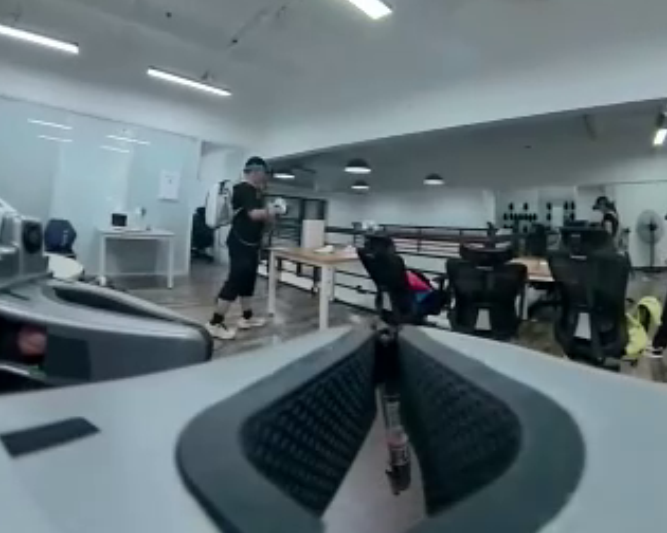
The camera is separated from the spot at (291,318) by 12.3 feet.
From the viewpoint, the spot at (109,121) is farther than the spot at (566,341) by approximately 8.6 feet.
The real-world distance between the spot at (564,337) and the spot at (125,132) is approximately 20.2 feet.
